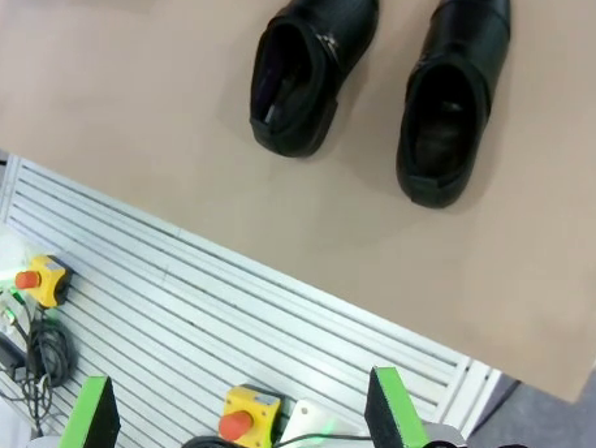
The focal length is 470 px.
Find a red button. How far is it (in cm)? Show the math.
Pixel: (236, 423)
Edges: (218, 431), (252, 421)
Apparent span = sqrt((252 - 218)**2 + (431 - 421)**2) = 35 px
True span ~ 4.9 cm
Depth = focal length * true span / apparent span = 470 * 4.9 / 35 = 65.8 cm
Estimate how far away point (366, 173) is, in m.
0.49
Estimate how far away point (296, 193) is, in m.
0.53
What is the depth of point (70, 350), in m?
0.91
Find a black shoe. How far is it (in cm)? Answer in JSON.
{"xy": [452, 82], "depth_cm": 38.3}
